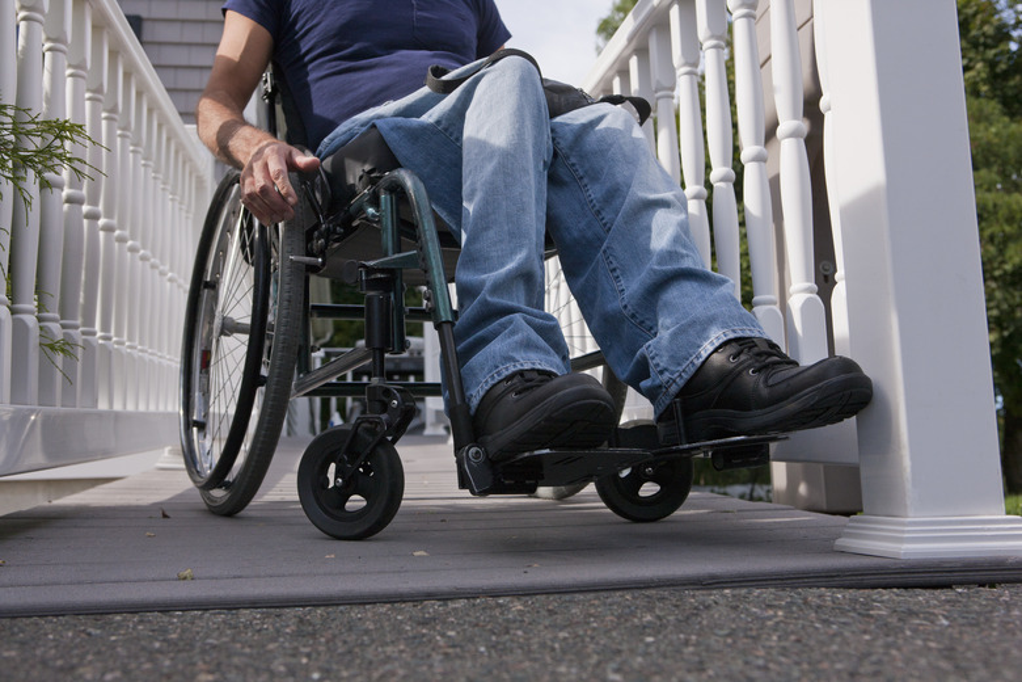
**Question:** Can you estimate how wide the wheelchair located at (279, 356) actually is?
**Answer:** 0.56 m.

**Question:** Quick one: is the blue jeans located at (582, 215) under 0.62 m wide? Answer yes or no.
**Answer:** Yes.

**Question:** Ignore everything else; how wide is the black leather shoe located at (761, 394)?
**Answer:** 0.12 m.

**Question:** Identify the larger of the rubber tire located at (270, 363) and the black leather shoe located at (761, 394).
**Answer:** The rubber tire.

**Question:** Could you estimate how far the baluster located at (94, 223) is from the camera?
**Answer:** 2.70 m.

